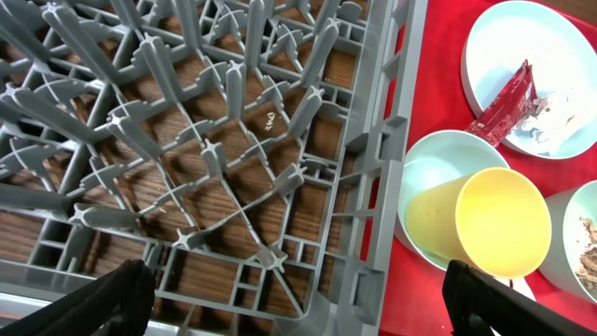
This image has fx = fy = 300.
(1) Is the bowl near (424, 173) farther from the left or right edge of the photo?
Solution: left
(2) If this photo were flipped top to bottom, which half would the part of the bowl near (424, 173) appear in, right or left?
Solution: right
